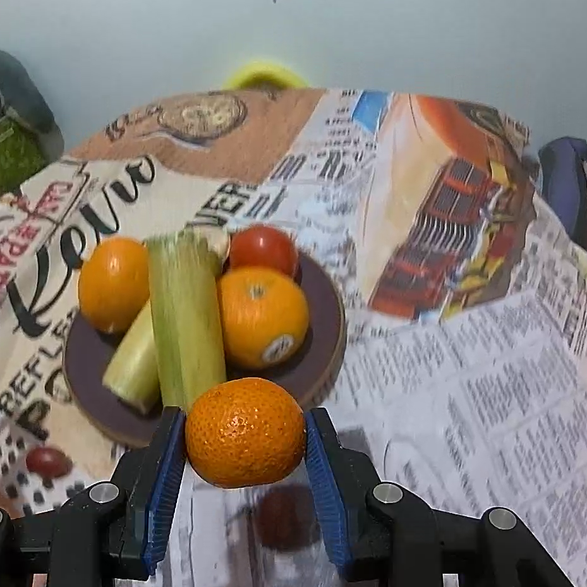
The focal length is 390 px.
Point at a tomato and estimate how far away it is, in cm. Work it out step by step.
Pixel: (261, 244)
Endpoints: (230, 243), (297, 253)
Size in the image = √((297 − 230)² + (253 − 243)²) = 68 px
True size ≈ 4.7 cm
Depth = focal length × true size ÷ size in the image = 390 × 4.7 ÷ 68 = 27.0 cm
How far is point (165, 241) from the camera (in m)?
0.199
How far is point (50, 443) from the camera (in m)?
0.227
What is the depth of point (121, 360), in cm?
21.7
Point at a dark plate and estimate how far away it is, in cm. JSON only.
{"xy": [89, 349], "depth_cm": 26.6}
